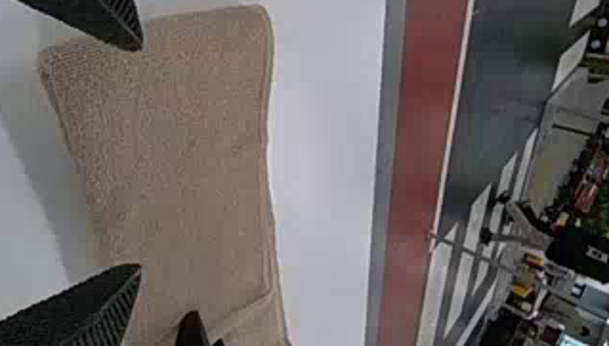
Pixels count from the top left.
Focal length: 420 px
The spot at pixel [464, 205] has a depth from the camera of 4.14 meters.
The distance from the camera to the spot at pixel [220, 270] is 0.42 meters.
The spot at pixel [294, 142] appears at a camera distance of 0.46 meters.
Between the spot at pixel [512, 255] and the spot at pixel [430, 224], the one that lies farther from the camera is the spot at pixel [512, 255].
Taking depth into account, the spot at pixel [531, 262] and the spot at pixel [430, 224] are 5.12 meters apart.
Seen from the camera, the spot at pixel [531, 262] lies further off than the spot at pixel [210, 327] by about 7.03 meters.
